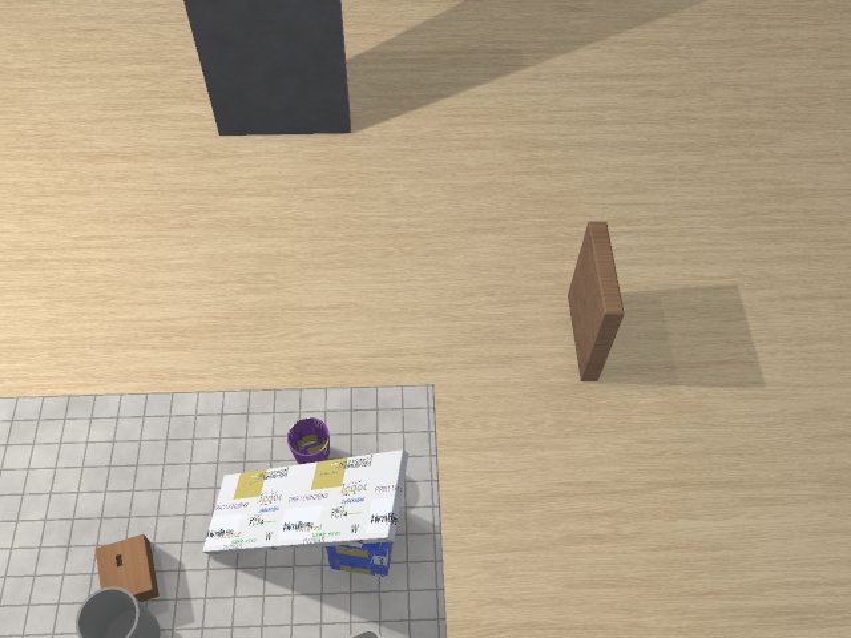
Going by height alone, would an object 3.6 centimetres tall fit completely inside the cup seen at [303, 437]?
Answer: yes
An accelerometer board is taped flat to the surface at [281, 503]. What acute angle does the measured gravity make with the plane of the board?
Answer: 55°
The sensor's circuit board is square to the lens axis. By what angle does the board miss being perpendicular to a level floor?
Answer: 58°
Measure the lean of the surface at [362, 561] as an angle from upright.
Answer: 0°
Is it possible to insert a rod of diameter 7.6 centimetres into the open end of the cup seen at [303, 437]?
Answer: no
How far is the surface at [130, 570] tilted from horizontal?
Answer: 0°
